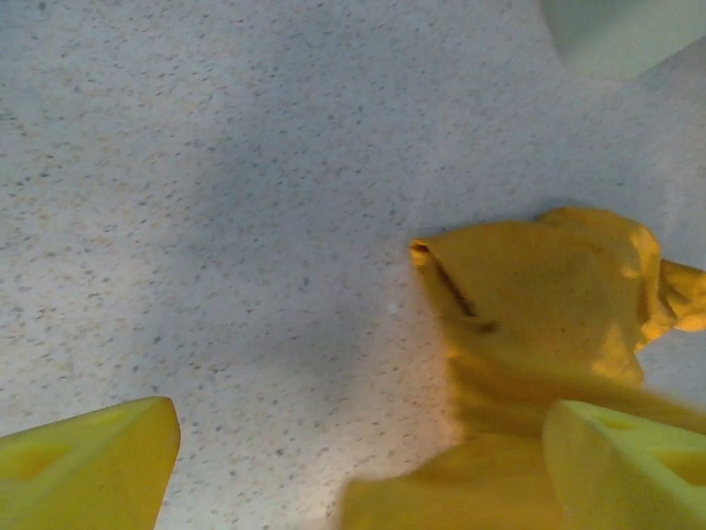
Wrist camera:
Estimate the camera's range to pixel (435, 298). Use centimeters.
It's 30.8cm away.
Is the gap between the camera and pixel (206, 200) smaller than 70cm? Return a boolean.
True
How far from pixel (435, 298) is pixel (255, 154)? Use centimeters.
16.0cm or so.
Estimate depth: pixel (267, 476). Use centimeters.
I'd estimate 24.8cm.
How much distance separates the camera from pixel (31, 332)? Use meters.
Pixel (31, 332) sits about 0.222m away.
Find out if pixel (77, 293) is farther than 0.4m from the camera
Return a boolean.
False
